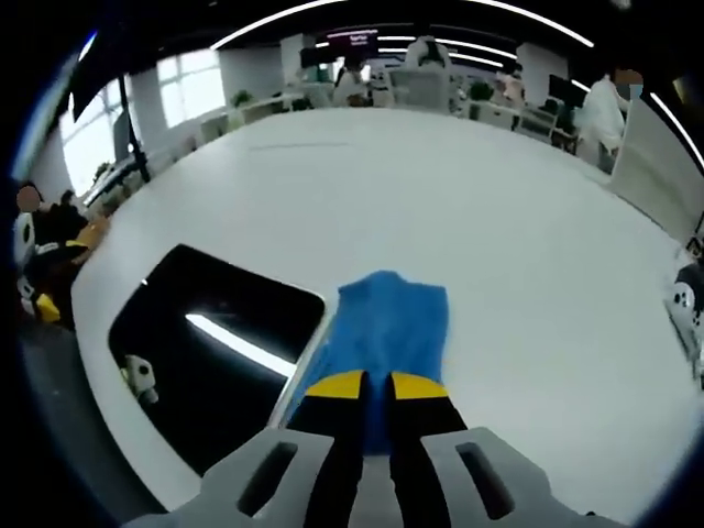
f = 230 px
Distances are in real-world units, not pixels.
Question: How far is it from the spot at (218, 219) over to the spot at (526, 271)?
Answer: 0.367 metres.

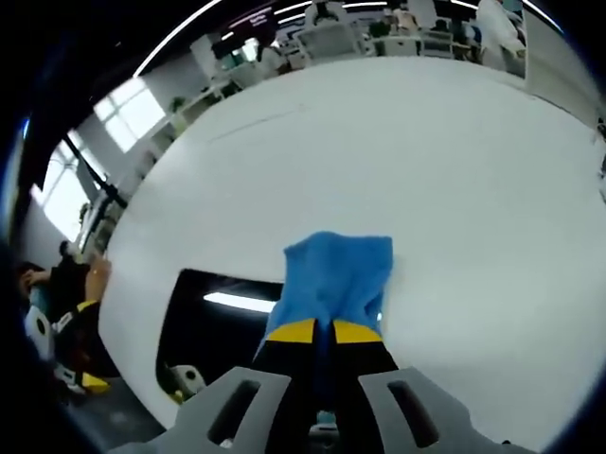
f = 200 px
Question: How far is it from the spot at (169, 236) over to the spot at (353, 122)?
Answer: 0.355 metres.

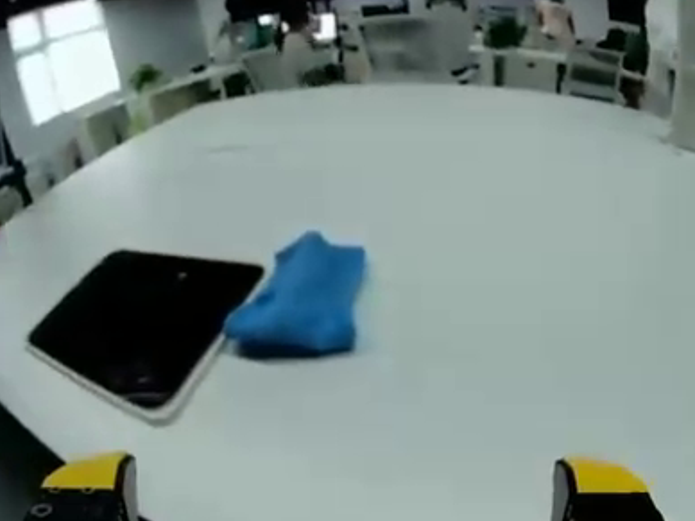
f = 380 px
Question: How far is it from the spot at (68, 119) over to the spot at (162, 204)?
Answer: 4.873 metres.

